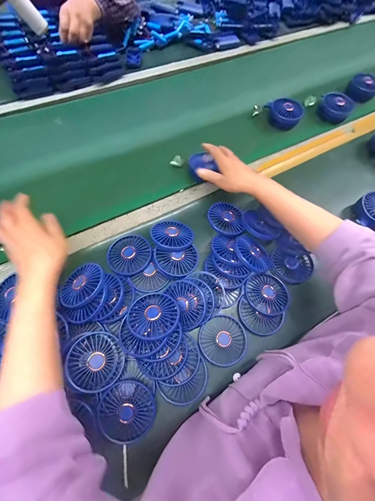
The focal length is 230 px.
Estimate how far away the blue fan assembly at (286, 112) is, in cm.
65.4
